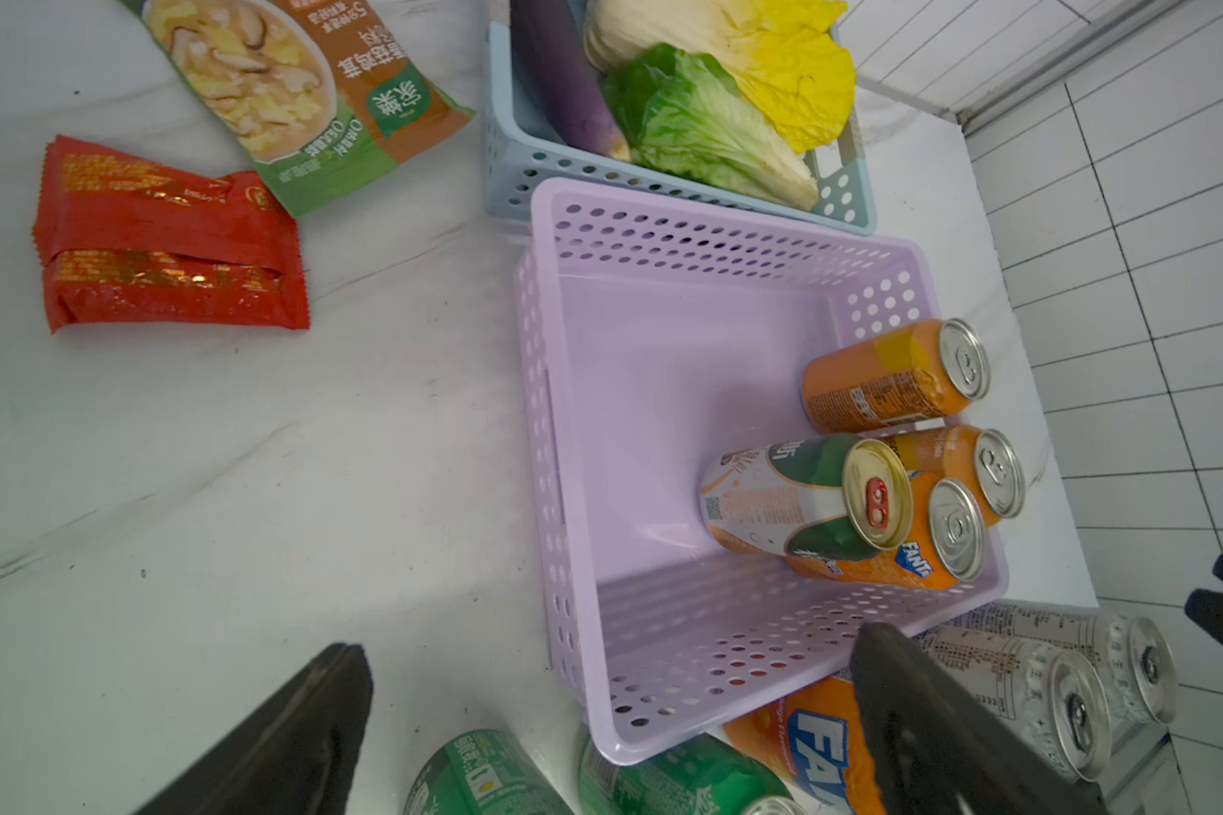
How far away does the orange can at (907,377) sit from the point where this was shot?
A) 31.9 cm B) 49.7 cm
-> A
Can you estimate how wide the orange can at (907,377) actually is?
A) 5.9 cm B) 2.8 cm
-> A
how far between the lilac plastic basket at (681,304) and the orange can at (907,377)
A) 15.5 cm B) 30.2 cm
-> A
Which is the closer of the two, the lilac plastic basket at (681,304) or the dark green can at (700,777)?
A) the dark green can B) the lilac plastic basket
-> A
